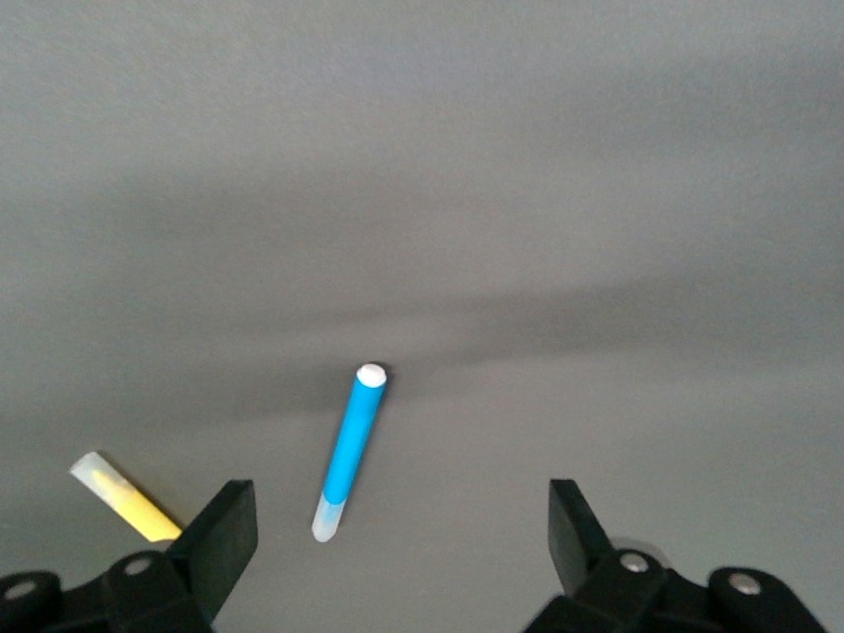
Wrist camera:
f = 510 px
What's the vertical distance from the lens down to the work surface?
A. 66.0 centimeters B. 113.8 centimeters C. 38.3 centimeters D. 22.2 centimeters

D

